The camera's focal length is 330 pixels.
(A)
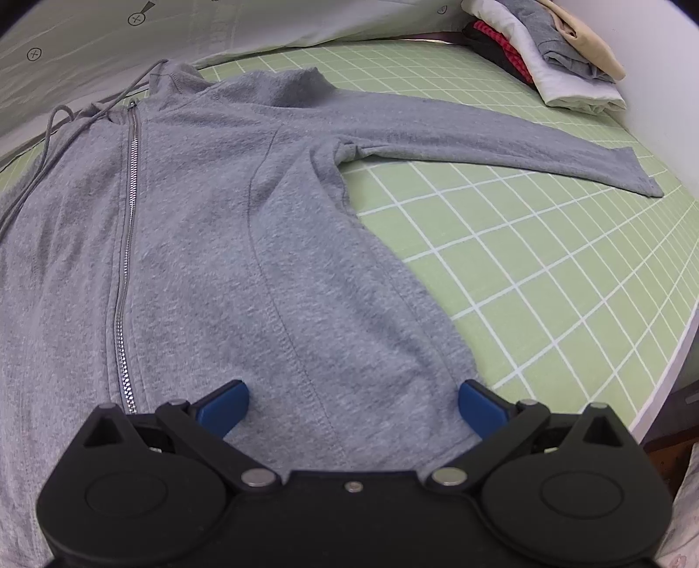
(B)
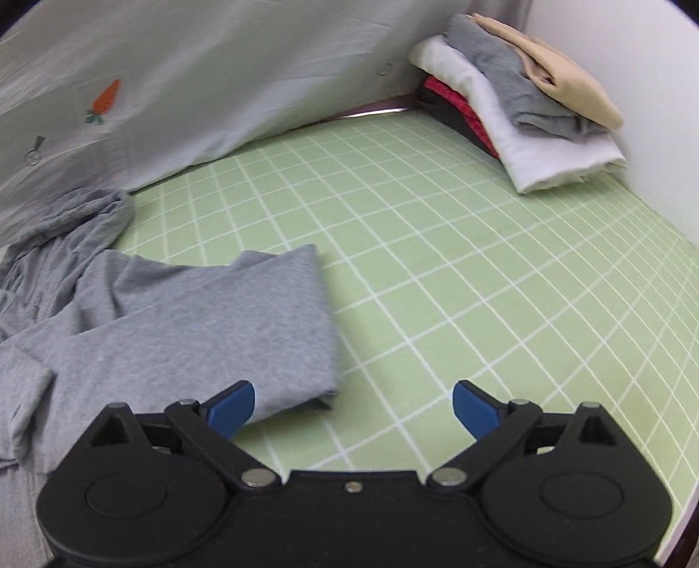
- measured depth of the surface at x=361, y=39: 35.5 centimeters
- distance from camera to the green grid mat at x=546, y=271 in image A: 21.2 centimeters
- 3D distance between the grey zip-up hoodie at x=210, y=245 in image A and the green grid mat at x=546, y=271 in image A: 23.2 centimeters
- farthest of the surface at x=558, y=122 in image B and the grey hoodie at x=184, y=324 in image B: The surface at x=558, y=122 in image B
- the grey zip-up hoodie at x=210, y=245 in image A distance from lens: 18.5 centimeters
